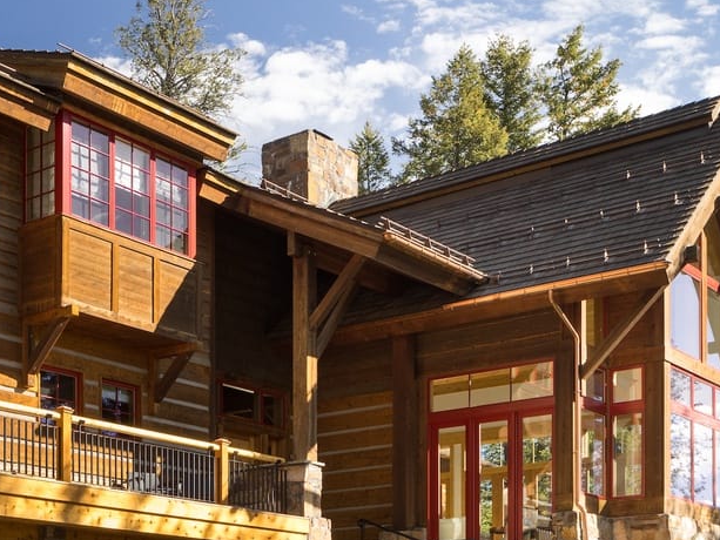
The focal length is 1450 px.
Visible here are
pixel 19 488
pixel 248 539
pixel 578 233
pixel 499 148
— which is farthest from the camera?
pixel 499 148

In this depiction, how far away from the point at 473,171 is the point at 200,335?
21.8ft

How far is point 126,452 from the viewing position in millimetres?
17530

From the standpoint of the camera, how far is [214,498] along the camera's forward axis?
18289 millimetres

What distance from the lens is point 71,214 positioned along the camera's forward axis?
58.7 ft

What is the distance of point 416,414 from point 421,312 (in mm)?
1709

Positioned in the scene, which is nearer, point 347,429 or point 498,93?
point 347,429

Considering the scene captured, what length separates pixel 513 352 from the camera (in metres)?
20.9

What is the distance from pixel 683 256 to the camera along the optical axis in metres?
21.0

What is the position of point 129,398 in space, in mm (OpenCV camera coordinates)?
(-3156, 1773, 19694)

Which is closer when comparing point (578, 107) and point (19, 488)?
point (19, 488)

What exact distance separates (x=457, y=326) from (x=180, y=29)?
2039cm

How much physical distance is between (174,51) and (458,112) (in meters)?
8.95

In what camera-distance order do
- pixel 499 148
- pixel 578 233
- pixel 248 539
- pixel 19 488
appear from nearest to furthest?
1. pixel 19 488
2. pixel 248 539
3. pixel 578 233
4. pixel 499 148

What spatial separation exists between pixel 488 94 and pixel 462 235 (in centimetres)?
2241

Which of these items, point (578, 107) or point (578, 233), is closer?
point (578, 233)

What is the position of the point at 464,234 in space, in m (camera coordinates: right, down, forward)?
(1.60, -0.55, 23.20)

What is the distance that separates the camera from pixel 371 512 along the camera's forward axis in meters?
22.0

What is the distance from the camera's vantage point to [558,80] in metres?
44.7

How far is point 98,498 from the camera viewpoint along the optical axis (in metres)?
15.8

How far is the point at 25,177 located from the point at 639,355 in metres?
8.89

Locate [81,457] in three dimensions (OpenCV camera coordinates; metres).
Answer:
(-3.29, 2.23, 16.89)

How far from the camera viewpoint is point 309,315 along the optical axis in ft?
65.7
